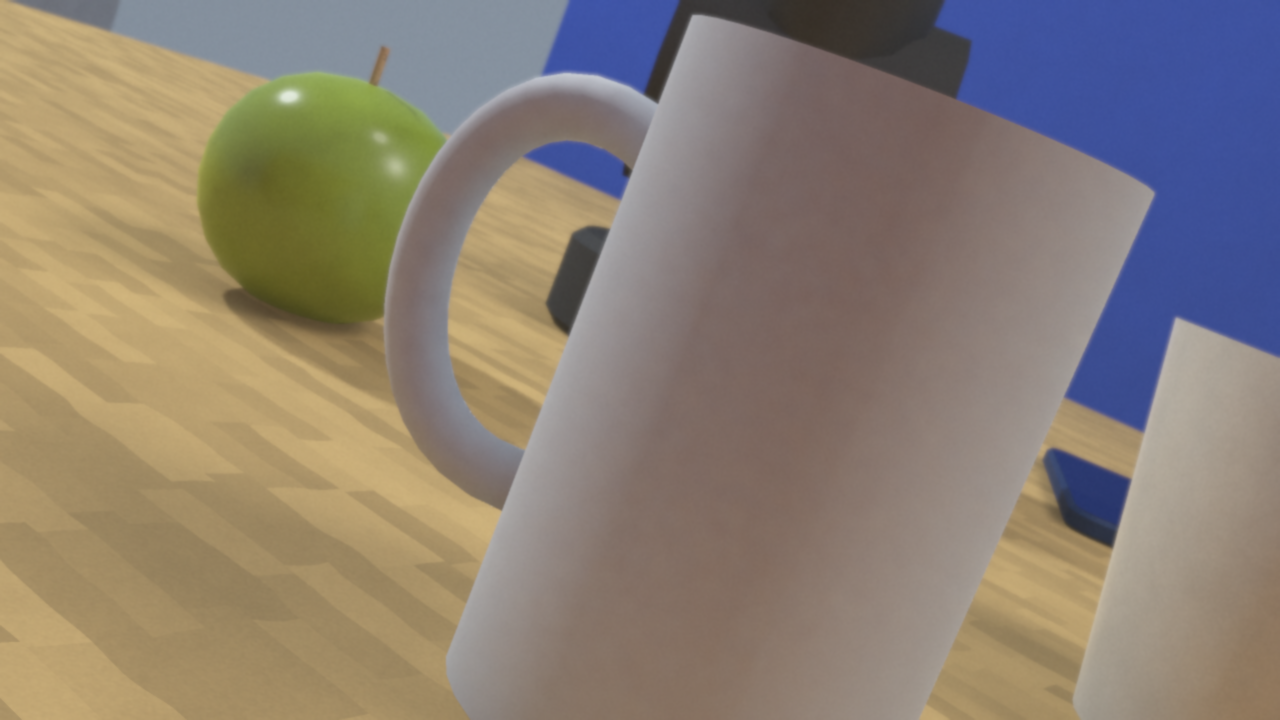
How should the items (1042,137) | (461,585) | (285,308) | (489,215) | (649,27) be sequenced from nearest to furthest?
1. (1042,137)
2. (461,585)
3. (285,308)
4. (489,215)
5. (649,27)

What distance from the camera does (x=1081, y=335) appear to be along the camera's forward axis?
17.8 cm

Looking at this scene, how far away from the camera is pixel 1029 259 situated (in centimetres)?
16.5

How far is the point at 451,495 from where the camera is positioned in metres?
0.274

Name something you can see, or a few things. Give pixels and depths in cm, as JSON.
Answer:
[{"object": "mug", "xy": [759, 384], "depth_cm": 16.6}]

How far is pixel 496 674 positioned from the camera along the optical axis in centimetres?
18.5

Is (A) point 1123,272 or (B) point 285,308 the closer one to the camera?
(B) point 285,308

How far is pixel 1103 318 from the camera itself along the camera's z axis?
1.013 m

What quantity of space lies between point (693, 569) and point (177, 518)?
8.8 centimetres

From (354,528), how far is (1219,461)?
0.513ft

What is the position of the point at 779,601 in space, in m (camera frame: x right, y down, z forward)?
(0.017, 0.029, 0.169)

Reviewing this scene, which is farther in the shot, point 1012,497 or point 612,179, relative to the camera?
point 612,179

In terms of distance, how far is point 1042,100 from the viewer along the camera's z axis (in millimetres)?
1048

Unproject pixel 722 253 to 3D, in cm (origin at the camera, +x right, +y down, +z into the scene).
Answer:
(1.0, -1.3, 16.9)

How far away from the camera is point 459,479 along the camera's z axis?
0.216 metres

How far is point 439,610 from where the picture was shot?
218 mm

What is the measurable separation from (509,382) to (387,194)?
0.230 feet

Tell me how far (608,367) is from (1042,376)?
0.175 feet
